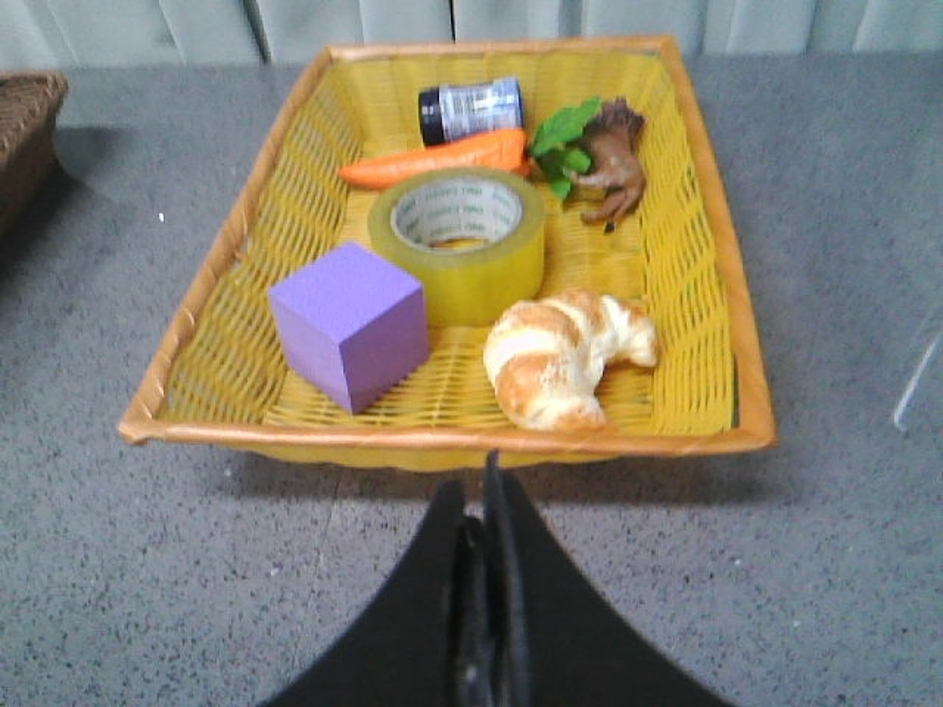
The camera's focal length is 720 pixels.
[request] Should the TCP slide left or right to align with the carrot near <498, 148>?
[reply] Right.
[request] Robot self-check: advance 700 millimetres in gripper direction; still short of the tape? Yes or no?
[reply] No.
[request] How far must the jaws travel forward to reach the level of the yellow basket near <217, 386> in mm?
[reply] 240 millimetres.
[request] Distance the end effector must still advance to come level with the carrot in mm?
[reply] 432 millimetres.
[request] Sideways, where's the yellow basket near <217, 386> compared to the fingertips in mm?
[reply] 132 millimetres to the left.
[request] How far forward, along the gripper's axis, is the purple block from the tips of the jaws in mm?
[reply] 246 millimetres.
[request] Please report the up or down distance, in the wrist camera image, between the gripper's pointing line and the carrot. Measure in mm.
[reply] 15 millimetres up.
